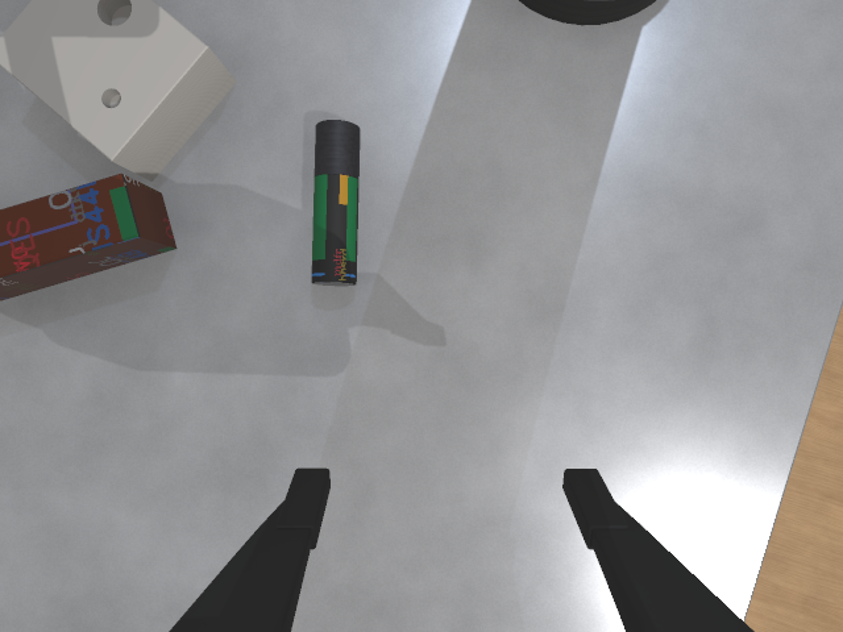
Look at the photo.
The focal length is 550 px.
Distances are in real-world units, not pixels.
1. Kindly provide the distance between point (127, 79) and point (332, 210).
Approx. 3.6 inches.
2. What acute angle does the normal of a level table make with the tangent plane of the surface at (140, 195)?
Approx. 0°.
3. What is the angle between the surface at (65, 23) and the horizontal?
Approx. 0°.
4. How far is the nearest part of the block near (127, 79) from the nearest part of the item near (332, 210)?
Approx. 1.7 inches.
